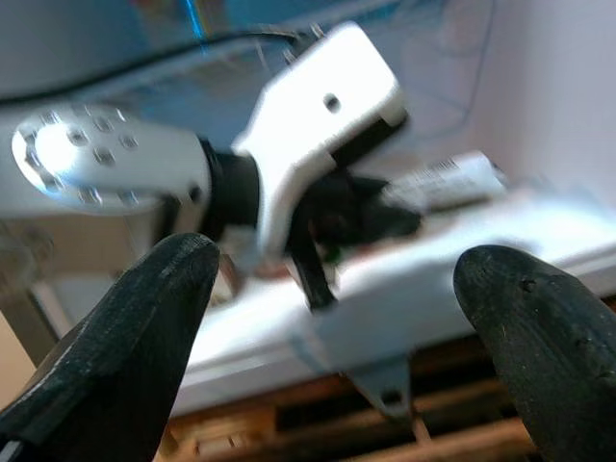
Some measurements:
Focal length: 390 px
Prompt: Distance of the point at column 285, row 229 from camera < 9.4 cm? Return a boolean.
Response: false

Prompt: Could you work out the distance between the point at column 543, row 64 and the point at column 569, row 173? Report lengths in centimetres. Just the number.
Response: 7.8

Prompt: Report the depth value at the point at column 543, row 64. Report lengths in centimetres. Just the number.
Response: 26.2

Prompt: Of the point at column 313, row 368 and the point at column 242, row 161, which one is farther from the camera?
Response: point at column 313, row 368

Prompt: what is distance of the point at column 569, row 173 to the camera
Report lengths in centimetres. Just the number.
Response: 27.0

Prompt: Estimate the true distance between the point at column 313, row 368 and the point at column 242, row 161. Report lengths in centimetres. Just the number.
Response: 13.5

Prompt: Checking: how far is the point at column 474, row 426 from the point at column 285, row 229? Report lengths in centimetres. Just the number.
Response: 14.5

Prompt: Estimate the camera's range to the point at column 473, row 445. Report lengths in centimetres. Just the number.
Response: 18.0

